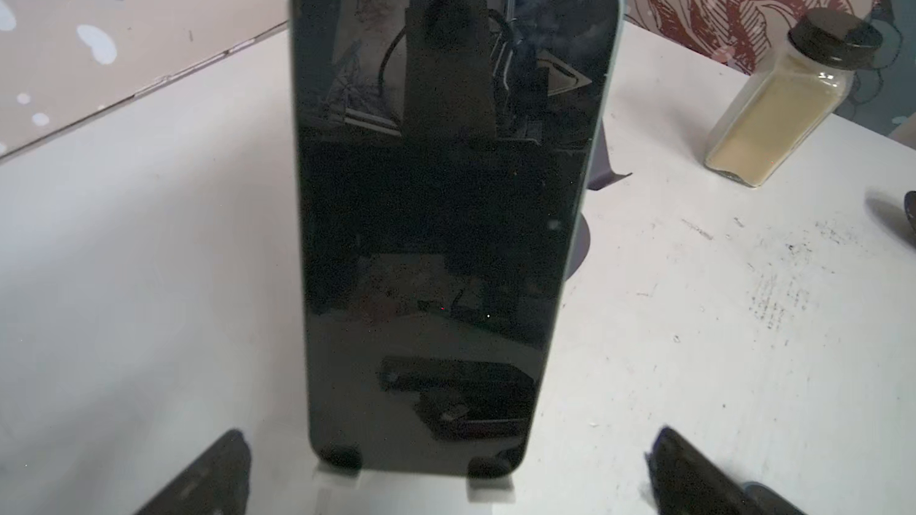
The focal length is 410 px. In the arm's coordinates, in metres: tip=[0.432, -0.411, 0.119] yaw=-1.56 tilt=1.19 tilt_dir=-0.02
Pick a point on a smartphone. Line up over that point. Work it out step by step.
Smartphone: at (453, 195)
Going straight down, the gripper lands at: (424, 511)
Error right in the picture ≈ -0.001 m
Error up in the picture ≈ 0.047 m
Picture right, in the arm's axes = (cos(yaw), sin(yaw)) = (cos(-1.56), sin(-1.56)) = (0.011, -1.000)
Picture up, in the arm's axes = (-sin(yaw), cos(yaw)) = (1.000, 0.011)
Move = error right × picture right + error up × picture up = -0.001 × (0.011, -1.000) + 0.047 × (1.000, 0.011) = (0.047, 0.002) m
New position = tip + move = (0.432, -0.411) + (0.047, 0.002) = (0.479, -0.409) m
Distance to move = √(0.047² + 0.002²) = 0.047 m
Lined up already (within 0.02 m)? 0.047 ≥ 0.02, so no
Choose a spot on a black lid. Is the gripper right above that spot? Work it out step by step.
Black lid: at (835, 40)
Going straight down, the gripper lands at: (424, 511)
Error right in the picture ≈ 0.219 m
Error up in the picture ≈ 0.197 m
Picture right, in the arm's axes = (cos(yaw), sin(yaw)) = (cos(-1.56), sin(-1.56)) = (0.011, -1.000)
Picture up, in the arm's axes = (-sin(yaw), cos(yaw)) = (1.000, 0.011)
Move = error right × picture right + error up × picture up = 0.219 × (0.011, -1.000) + 0.197 × (1.000, 0.011) = (0.199, -0.217) m
New position = tip + move = (0.432, -0.411) + (0.199, -0.217) = (0.631, -0.628) m
Distance to move = √(0.199² + (-0.217)²) = 0.294 m
Lined up (within 0.02 m)? 0.294 ≥ 0.02, so no
